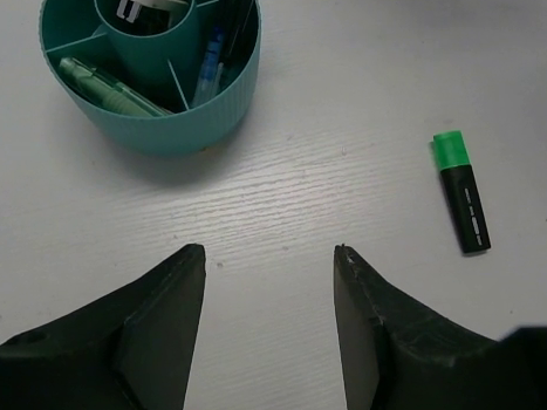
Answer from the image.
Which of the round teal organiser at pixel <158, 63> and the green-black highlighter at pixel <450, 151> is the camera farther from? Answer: green-black highlighter
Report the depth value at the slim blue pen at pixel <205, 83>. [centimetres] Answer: 32.8
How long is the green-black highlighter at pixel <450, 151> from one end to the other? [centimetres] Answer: 10.5
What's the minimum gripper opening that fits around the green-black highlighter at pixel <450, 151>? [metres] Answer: 0.026
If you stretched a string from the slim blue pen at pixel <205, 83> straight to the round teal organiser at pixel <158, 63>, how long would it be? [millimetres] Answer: 36
